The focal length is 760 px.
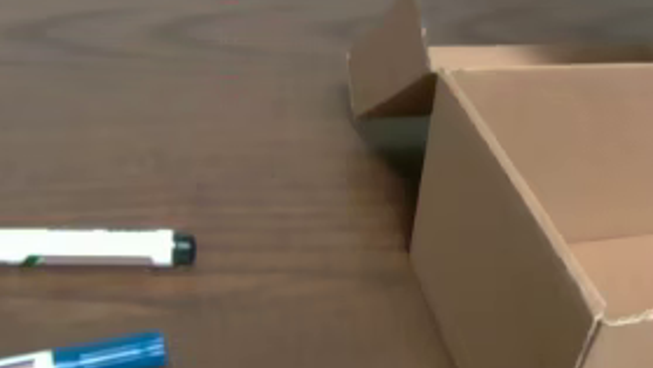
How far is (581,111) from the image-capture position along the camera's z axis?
1.052 feet

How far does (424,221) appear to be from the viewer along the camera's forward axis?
32.8 cm

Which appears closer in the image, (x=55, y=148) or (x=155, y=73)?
(x=55, y=148)

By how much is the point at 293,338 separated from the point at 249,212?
0.085 meters

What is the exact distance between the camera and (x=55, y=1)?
54.6cm

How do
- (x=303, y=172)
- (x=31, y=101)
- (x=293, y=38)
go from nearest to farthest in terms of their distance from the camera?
(x=303, y=172), (x=31, y=101), (x=293, y=38)

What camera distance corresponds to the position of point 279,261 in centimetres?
35.2

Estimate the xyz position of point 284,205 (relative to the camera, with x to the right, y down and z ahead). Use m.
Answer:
(-0.020, 0.011, 0.384)

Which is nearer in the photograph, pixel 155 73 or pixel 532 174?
pixel 532 174

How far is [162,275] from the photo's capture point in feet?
1.115

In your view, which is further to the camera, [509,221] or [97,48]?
[97,48]

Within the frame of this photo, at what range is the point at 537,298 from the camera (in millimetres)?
225

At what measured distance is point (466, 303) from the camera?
28.6 centimetres

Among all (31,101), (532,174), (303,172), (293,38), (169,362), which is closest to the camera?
(169,362)

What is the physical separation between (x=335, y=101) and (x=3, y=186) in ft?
0.611

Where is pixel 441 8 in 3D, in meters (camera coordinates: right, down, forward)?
(0.090, -0.136, 0.592)

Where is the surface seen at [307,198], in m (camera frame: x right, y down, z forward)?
(-0.008, 0.007, 0.390)

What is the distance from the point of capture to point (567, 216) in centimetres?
35.6

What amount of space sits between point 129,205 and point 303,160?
0.093m

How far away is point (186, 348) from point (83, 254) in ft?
0.205

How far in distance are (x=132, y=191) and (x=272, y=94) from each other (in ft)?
0.388

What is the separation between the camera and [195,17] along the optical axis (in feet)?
1.776

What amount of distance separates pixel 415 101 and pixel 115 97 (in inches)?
7.58
